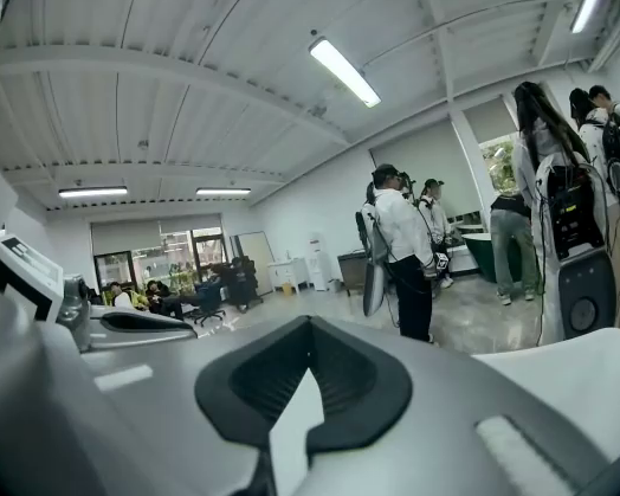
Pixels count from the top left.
Prompt: What's the depth to pixel <303, 262>, in meters?
Response: around 4.36 m

Prompt: Say the depth of pixel <159, 296>. (Unit: meters)
Response: around 2.82 m

Prompt: i need the depth for pixel <409, 131>
(Unit: meters)
Response: around 2.50 m

